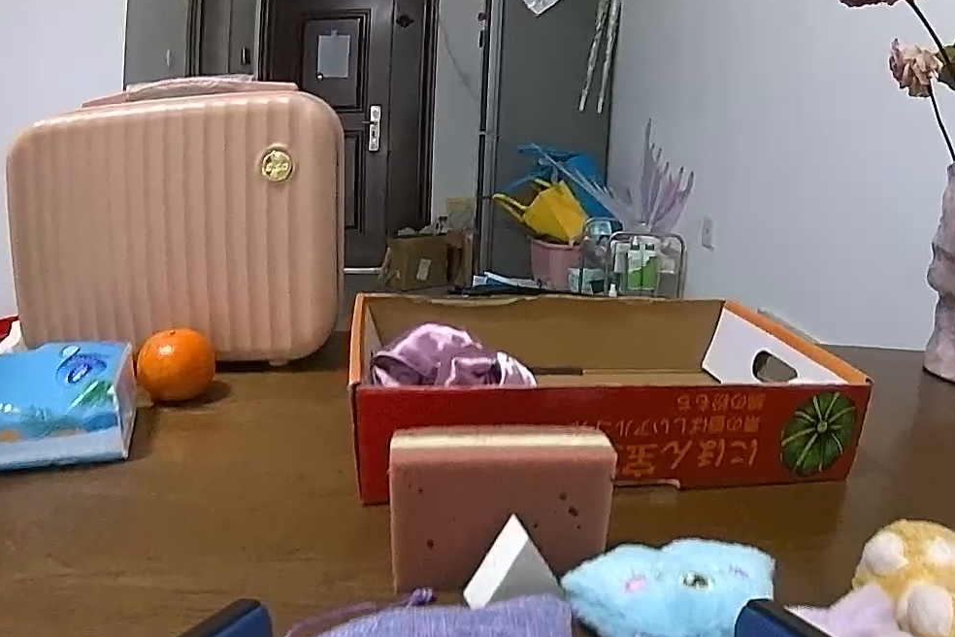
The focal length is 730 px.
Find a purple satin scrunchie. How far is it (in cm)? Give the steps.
Position in the image: (437, 353)
Edge pixels: (374, 354), (509, 354)
Size in pixels = 509 - 374 = 135 px
Physical size ~ 8.1 cm
Distance from the camera = focal length * physical size / size in pixels = 730 * 8.1 / 135 = 43.8 cm
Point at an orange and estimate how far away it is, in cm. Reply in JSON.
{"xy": [178, 362], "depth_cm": 50.5}
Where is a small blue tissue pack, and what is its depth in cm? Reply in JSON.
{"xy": [59, 402], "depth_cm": 39.6}
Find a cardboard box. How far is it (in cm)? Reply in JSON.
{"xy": [701, 393], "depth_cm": 39.9}
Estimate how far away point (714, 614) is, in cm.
25.9
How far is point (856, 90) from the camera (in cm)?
118.2
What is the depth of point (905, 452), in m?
0.503
